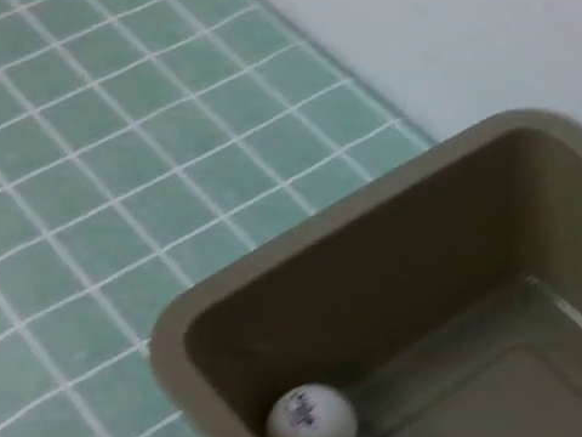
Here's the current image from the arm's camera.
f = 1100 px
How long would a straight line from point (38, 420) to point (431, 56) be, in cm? around 27.4 cm
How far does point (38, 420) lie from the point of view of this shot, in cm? around 55.1 cm
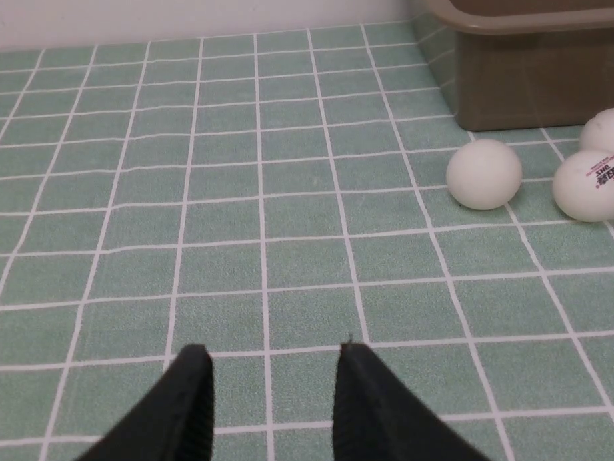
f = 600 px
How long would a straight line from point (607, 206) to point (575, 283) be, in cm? around 4.6 cm
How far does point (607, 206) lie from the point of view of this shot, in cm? around 32.5 cm
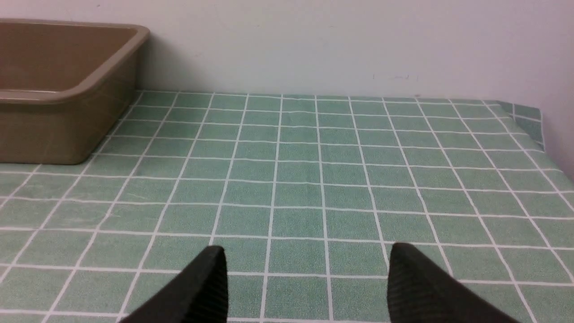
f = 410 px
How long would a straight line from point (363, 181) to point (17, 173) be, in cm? around 33.9 cm
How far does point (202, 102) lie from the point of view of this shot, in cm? around 54.4 cm
